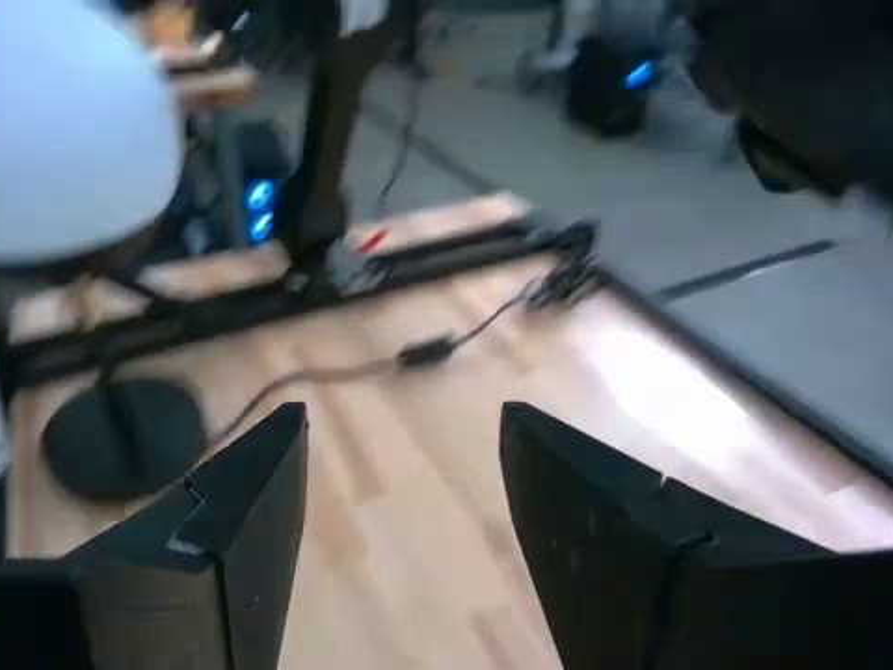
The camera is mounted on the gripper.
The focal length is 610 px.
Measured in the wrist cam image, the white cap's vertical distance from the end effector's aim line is 0.037 m up.
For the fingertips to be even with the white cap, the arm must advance 0.281 m.
